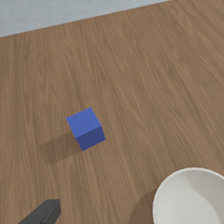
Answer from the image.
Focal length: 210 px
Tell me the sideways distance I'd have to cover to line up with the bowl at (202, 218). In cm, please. Right: 6.5 cm.
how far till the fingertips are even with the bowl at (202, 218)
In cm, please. ~9.8 cm.
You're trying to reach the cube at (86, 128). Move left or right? Left.
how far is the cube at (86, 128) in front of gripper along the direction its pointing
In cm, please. ~15.7 cm.
